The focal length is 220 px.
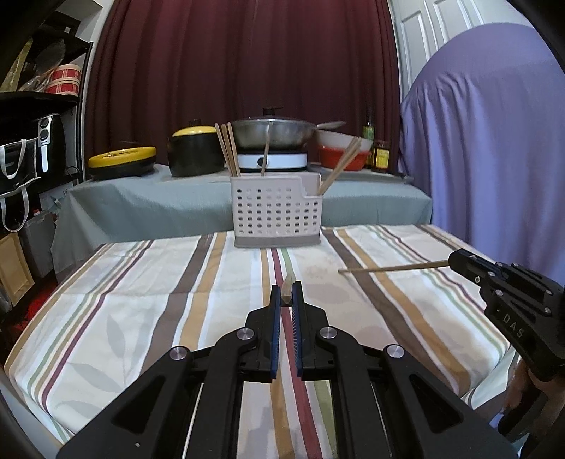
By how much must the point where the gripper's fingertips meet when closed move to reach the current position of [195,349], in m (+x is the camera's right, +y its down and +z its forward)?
(-0.100, 0.089, 0.073)

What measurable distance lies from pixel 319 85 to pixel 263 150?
2.137 feet

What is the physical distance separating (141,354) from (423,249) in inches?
22.53

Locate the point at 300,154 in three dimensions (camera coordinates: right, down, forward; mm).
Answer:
(49, -267, 656)

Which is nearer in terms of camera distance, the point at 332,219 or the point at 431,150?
the point at 332,219

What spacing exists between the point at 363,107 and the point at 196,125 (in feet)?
2.845

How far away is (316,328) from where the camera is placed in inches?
3.40

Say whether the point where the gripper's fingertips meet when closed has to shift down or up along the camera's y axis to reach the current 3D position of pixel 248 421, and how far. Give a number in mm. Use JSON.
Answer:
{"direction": "down", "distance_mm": 122}

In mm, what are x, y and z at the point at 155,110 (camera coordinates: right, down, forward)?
(-667, -652, 821)

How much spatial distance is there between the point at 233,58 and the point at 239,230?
0.995m

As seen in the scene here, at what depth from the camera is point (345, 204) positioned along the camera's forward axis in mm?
611

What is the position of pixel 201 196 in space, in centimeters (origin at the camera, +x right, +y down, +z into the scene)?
(-23.5, -11.5, 56.7)

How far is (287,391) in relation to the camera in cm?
16.4

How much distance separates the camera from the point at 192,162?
0.637 m

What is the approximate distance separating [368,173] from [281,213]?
0.433 meters

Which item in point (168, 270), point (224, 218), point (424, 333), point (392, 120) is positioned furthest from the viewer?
point (392, 120)

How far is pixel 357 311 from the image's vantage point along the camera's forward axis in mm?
269

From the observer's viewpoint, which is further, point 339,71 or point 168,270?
point 339,71

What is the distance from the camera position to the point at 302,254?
0.422m

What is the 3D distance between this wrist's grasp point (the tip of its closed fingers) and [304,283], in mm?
207

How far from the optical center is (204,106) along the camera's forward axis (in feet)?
2.936

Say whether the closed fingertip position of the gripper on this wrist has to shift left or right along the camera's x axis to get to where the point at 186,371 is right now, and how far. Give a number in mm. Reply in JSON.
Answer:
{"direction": "left", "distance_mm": 33}

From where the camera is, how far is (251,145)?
61.1 centimetres

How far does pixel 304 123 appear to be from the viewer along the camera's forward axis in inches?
23.09

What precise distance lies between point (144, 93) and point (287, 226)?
109.4 centimetres

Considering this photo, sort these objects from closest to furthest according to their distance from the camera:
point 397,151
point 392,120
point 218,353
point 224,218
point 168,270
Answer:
point 218,353
point 168,270
point 224,218
point 392,120
point 397,151
